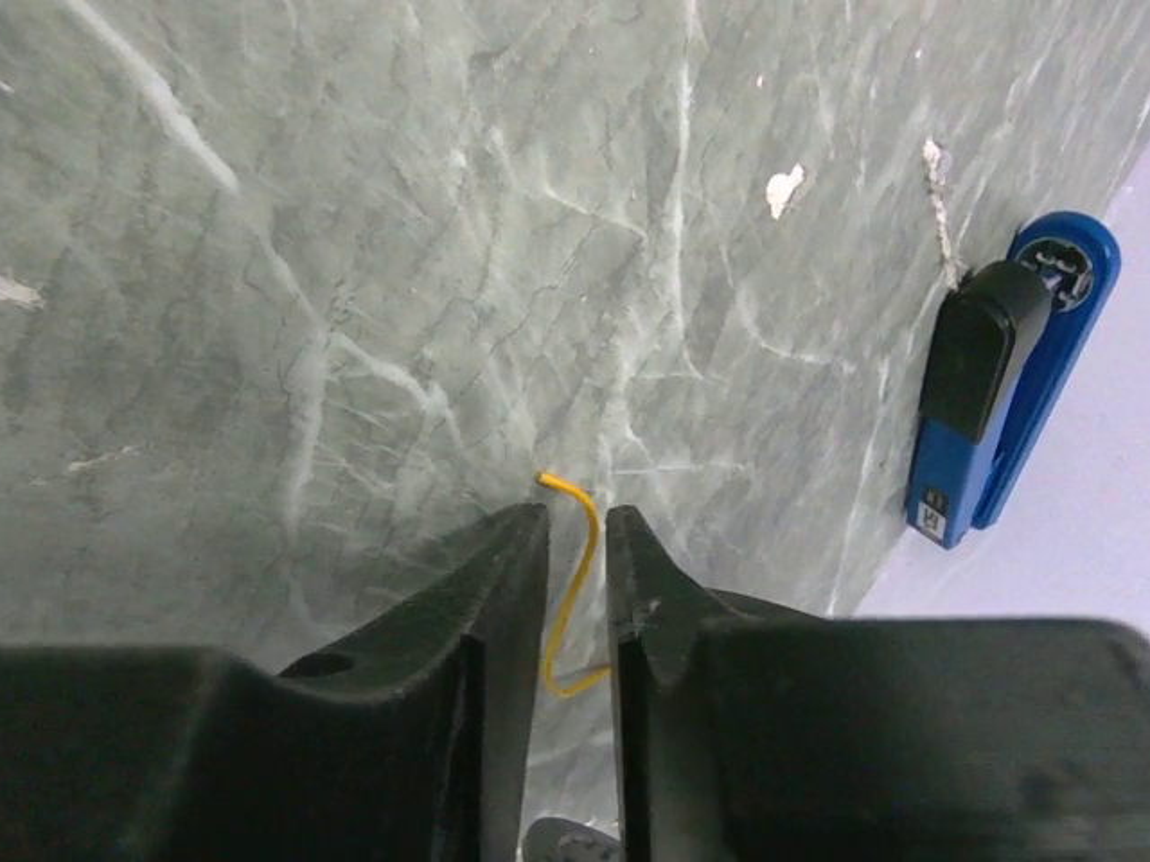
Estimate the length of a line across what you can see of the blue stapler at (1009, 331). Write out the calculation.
Physical span: about 14.8 cm
Endpoints: (913, 525), (1069, 212)
Apparent span = sqrt((1069 - 913)^2 + (525 - 212)^2) = 350 px
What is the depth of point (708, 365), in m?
0.174
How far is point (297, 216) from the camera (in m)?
0.091
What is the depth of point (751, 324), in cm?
18.1
